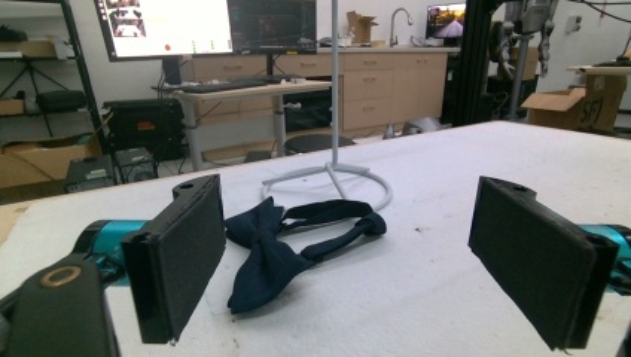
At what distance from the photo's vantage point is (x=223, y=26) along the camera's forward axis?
1637mm

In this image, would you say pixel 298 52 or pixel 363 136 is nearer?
pixel 298 52

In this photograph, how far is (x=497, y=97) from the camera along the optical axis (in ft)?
10.936

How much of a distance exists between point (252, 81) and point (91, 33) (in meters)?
1.563

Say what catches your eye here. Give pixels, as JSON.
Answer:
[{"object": "bow tie", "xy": [289, 243]}]

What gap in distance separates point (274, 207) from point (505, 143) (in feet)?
1.379

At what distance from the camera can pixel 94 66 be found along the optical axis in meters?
2.412

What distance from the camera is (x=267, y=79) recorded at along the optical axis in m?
1.724

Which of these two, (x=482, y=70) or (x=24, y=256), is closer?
(x=24, y=256)

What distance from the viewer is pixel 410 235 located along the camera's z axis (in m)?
0.257

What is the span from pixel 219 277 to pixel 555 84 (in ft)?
15.250

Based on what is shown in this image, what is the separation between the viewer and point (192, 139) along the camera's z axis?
1.715 metres

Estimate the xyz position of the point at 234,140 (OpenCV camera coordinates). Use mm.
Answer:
(-481, -226, 1911)

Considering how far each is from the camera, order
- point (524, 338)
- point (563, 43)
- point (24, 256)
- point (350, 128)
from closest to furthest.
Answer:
1. point (524, 338)
2. point (24, 256)
3. point (350, 128)
4. point (563, 43)

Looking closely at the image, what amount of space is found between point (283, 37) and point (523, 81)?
2.864m

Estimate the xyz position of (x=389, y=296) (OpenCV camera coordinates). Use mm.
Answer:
(44, 70, 192)

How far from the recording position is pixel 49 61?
2.344 metres

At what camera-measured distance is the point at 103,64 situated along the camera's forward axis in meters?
2.435
